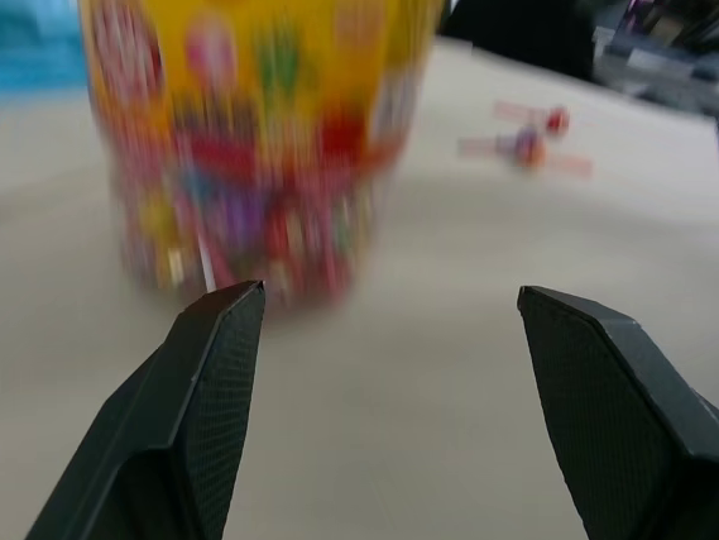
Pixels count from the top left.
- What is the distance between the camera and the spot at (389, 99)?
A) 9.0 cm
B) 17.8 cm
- B
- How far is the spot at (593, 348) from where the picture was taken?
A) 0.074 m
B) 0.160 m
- A
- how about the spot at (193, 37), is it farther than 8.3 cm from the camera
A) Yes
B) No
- A
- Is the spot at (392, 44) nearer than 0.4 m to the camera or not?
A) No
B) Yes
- B
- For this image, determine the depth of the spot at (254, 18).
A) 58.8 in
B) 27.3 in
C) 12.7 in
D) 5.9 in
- D
